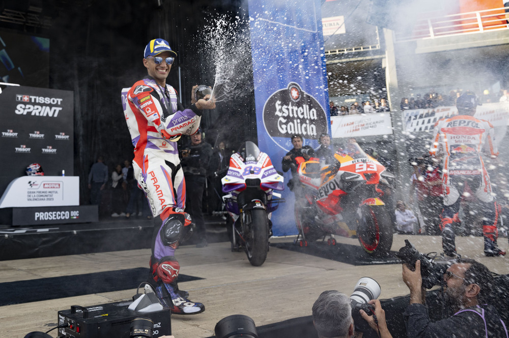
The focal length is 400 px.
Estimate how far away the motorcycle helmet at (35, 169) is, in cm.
769.9
